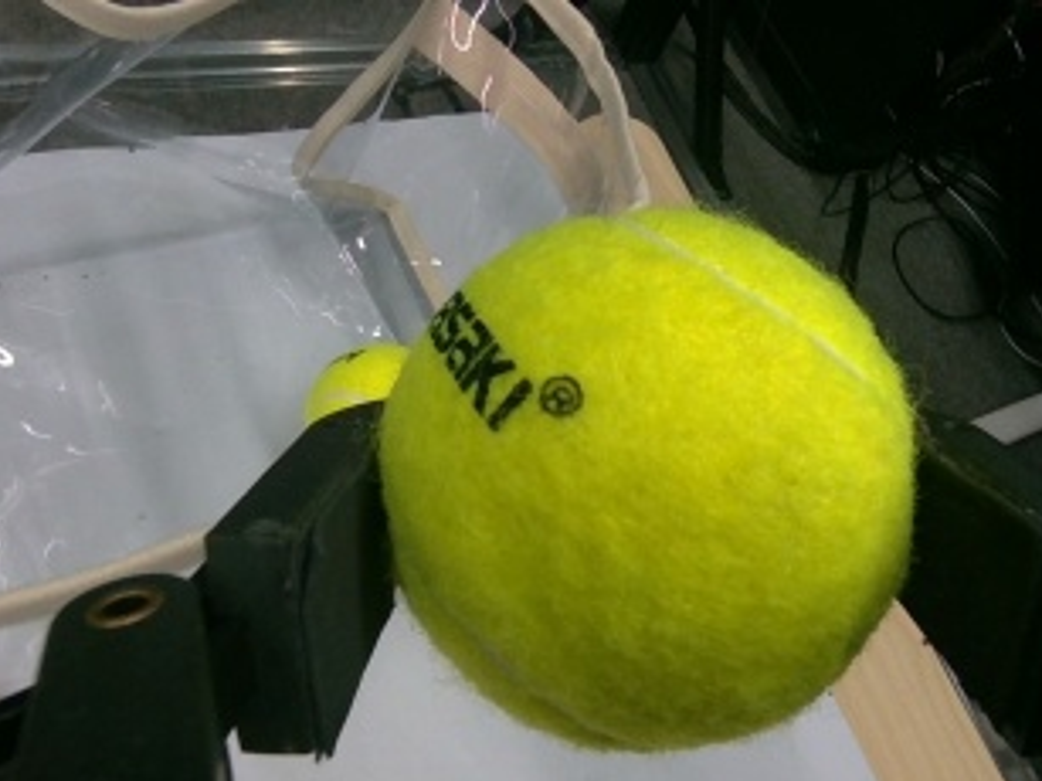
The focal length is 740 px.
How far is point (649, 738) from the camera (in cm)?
7.5
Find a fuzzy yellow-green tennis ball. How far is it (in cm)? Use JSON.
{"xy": [649, 449], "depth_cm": 6.9}
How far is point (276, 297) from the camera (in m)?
0.379
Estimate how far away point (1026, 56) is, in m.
1.555
